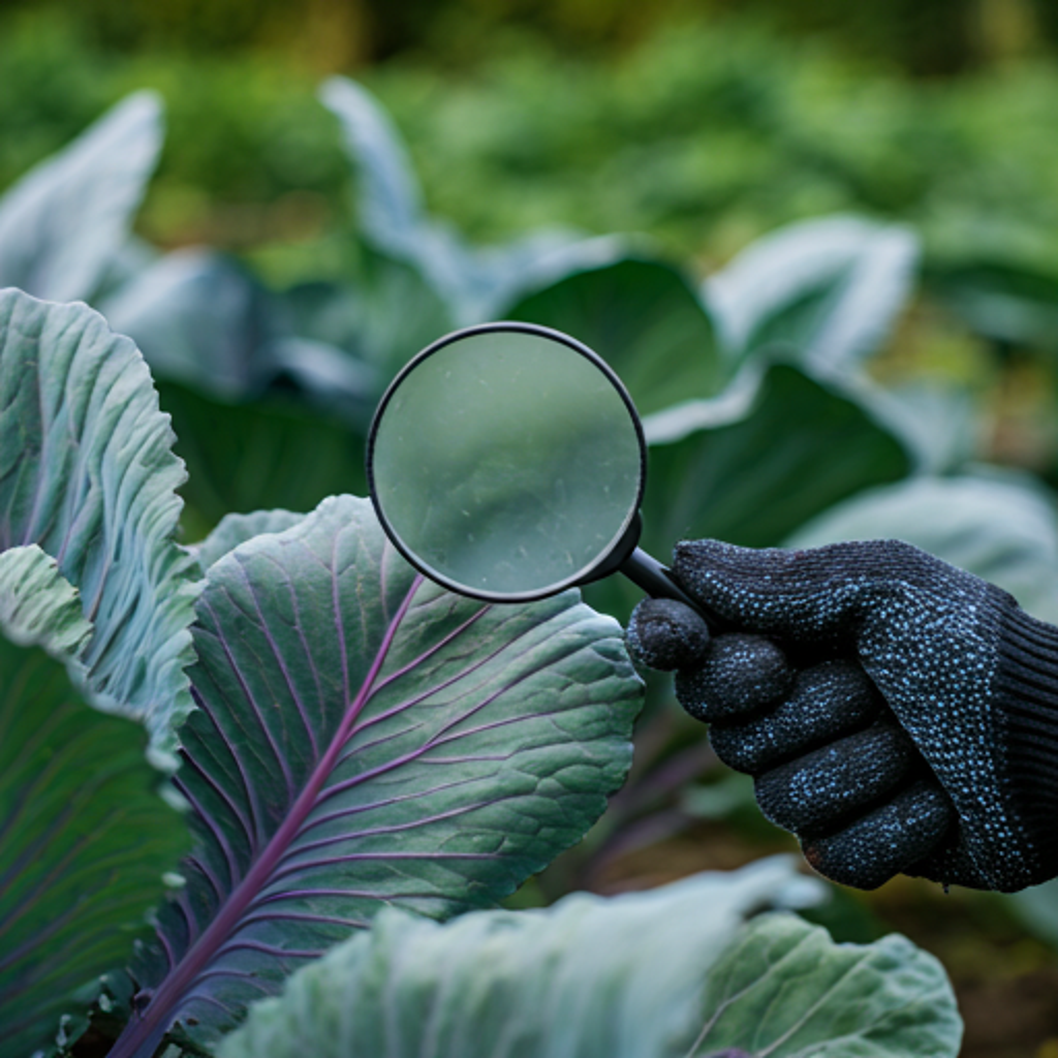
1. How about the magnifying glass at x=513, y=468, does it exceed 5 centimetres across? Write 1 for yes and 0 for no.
1
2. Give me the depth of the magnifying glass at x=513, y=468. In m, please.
About 0.478 metres.
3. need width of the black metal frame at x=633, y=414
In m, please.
About 0.073 metres.
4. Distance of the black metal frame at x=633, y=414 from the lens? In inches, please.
About 18.0 inches.
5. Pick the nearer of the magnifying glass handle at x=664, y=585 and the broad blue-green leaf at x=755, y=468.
The magnifying glass handle.
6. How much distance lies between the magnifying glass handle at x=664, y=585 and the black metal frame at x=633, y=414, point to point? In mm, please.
About 48 millimetres.
